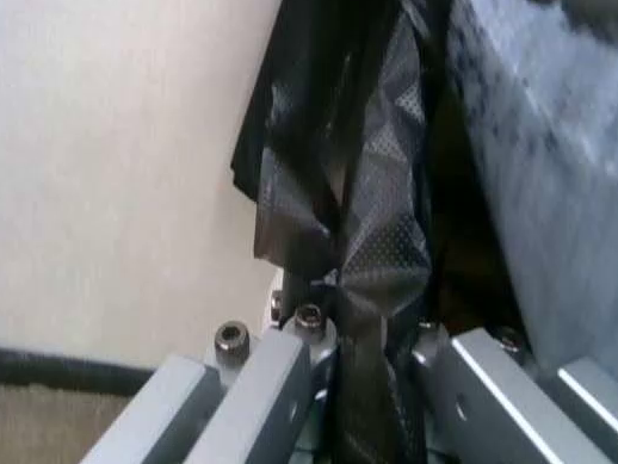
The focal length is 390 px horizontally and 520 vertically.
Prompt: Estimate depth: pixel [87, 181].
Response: approx. 38.5 centimeters

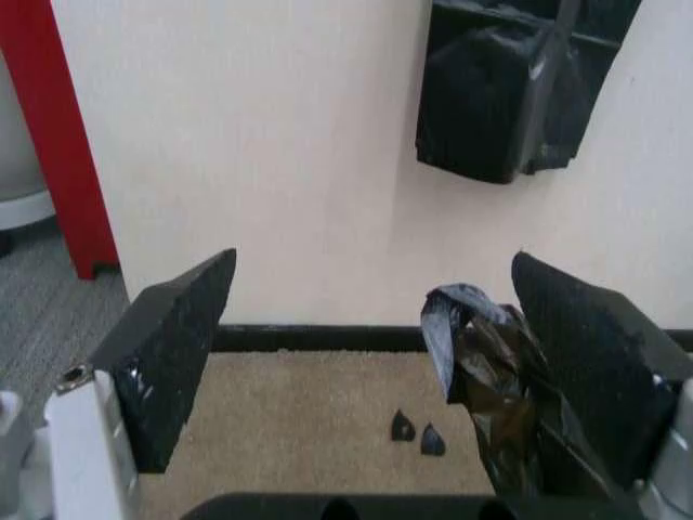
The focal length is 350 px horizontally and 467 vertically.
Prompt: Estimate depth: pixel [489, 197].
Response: approx. 58.8 centimeters

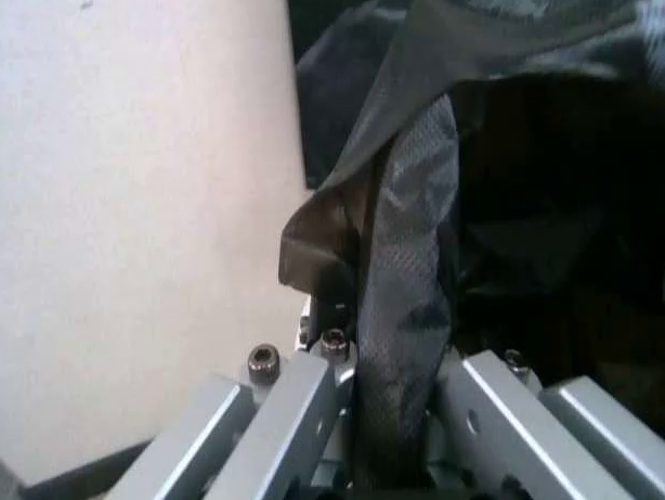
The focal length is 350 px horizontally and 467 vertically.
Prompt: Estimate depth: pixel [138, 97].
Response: approx. 32.0 centimeters

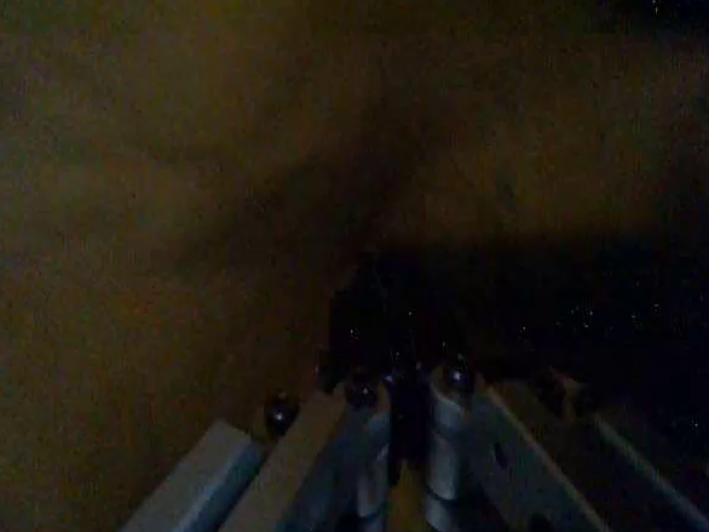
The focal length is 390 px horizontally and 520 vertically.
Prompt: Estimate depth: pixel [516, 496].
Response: approx. 7.4 centimeters

